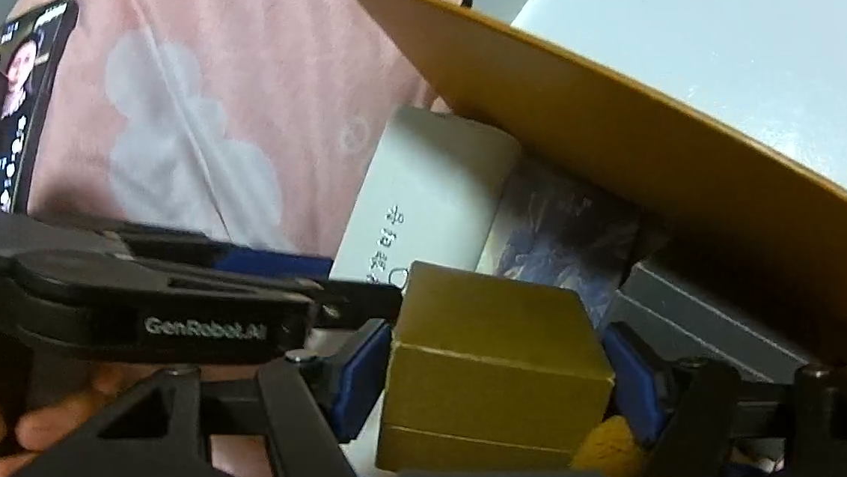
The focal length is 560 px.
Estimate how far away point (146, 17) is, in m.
0.233
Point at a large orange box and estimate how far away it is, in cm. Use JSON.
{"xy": [698, 162], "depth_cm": 13.1}
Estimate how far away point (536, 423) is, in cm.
11.8
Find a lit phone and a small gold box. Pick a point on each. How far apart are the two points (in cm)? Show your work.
Lit phone: at (25, 94), depth ≈ 20.5 cm
Small gold box: at (503, 364), depth ≈ 11.4 cm
Gap across the image ≈ 25.9 cm
Depth gap = 20.5 - 11.4 = 9.1 cm
Straight-line distance = √(gap across the image² + depth gap²) = √(25.9² + 9.1²) = 27.5 cm
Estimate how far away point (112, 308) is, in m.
0.111
